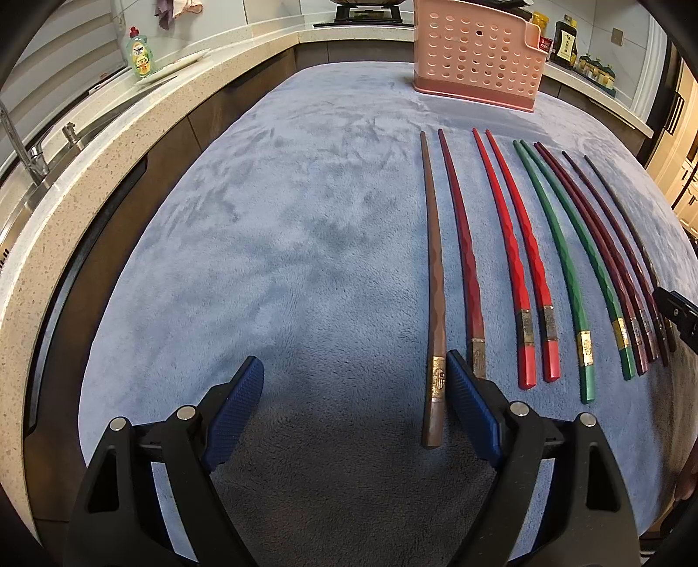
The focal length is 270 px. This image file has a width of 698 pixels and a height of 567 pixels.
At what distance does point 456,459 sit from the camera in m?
0.09

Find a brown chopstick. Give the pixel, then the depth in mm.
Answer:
[433, 284], 131 mm

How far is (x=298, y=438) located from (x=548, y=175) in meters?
0.27

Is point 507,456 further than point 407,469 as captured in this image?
No

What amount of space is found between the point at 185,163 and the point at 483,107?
398 millimetres

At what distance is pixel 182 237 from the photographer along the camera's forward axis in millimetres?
163

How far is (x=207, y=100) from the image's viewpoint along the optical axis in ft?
0.93

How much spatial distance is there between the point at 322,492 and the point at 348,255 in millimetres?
118

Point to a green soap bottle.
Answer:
[141, 52]

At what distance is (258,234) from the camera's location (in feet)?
0.52

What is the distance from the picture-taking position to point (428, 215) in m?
0.16

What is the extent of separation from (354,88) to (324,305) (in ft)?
1.05

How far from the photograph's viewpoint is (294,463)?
3.63 inches

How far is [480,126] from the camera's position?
0.738 feet

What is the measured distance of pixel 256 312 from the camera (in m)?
0.13

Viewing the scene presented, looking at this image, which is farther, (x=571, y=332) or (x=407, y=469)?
(x=571, y=332)

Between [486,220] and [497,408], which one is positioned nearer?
[497,408]

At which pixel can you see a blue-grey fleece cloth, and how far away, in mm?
(284, 227), 159 mm

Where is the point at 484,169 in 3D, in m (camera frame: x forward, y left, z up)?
(0.183, -0.108, 0.091)

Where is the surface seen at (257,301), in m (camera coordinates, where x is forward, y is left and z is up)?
(0.134, 0.048, -0.009)
